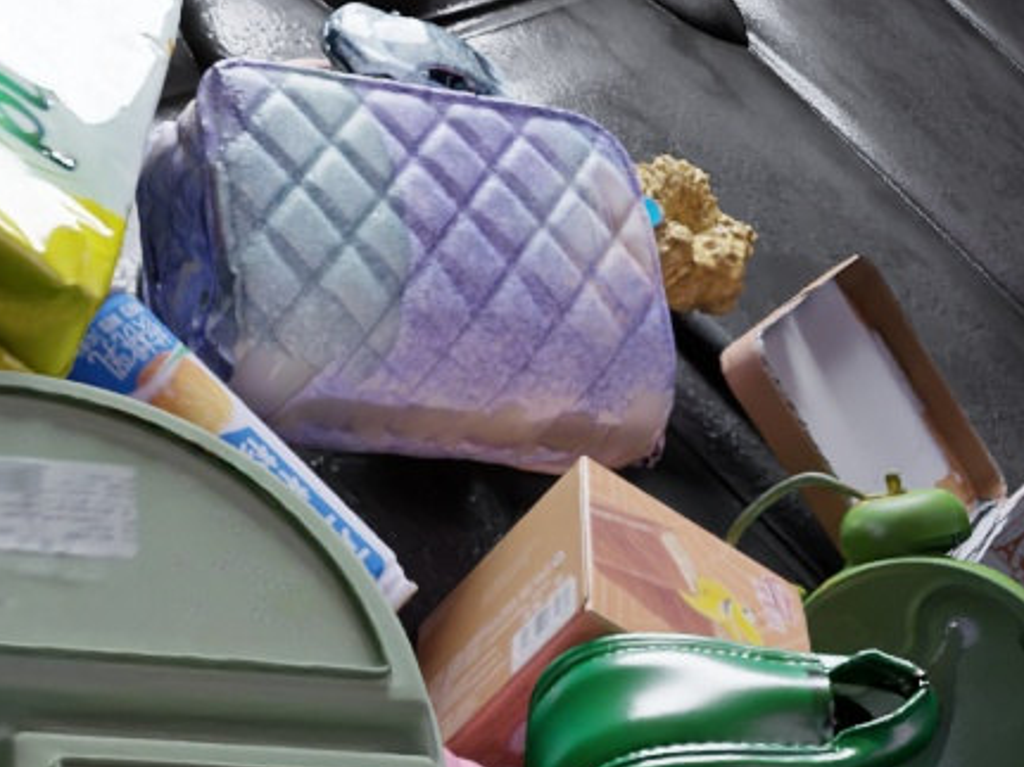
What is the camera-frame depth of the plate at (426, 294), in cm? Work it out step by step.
Opposite edges: (426, 85), (426, 459)
Real size parallel to the image plane ~ 15.8 cm
Size in pixels = 459 - 85 = 374 px
Focal length ~ 2180 px
Depth = focal length * real size / size in pixels = 2180 * 15.8 / 374 = 92.1 cm
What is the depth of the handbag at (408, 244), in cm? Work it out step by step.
Opposite edges: (142, 274), (663, 274)
Real size parallel to the image plane ~ 18.7 cm
Size in pixels = 663 - 142 = 521 px
Depth = focal length * real size / size in pixels = 2180 * 18.7 / 521 = 78.2 cm
